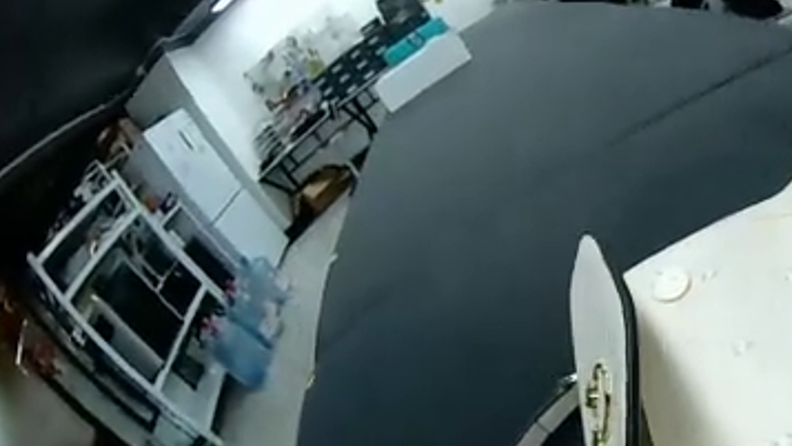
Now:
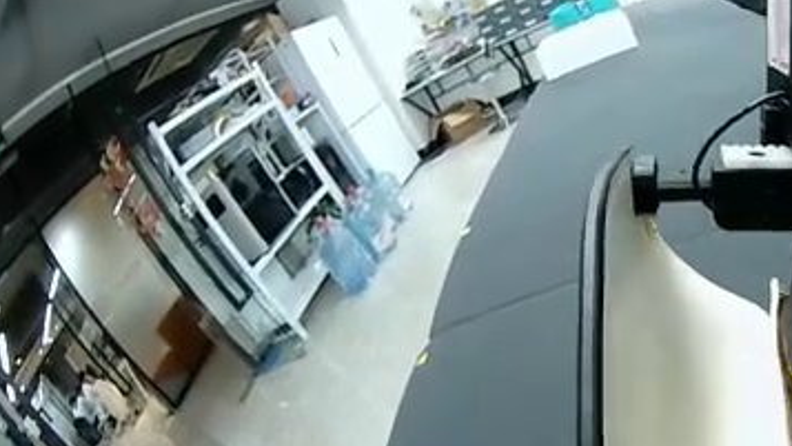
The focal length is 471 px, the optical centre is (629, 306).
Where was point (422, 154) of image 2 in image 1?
[289, 233]
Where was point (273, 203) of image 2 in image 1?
[158, 313]
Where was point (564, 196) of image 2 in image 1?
[420, 196]
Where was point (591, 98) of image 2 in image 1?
[433, 113]
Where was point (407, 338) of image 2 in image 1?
hidden
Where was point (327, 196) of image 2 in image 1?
[207, 295]
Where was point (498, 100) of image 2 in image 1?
[351, 161]
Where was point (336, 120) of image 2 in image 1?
[200, 216]
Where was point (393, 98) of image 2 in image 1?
[251, 181]
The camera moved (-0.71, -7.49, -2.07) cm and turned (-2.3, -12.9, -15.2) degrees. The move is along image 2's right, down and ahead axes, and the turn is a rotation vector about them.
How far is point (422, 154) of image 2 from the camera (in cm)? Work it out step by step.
Same point in image 1: (289, 233)
Lens distortion: too large to triangulate
Depth ≈ 468.8 cm
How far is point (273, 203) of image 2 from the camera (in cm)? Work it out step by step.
Same point in image 1: (158, 313)
Lens distortion: too large to triangulate
Depth ≈ 278.9 cm
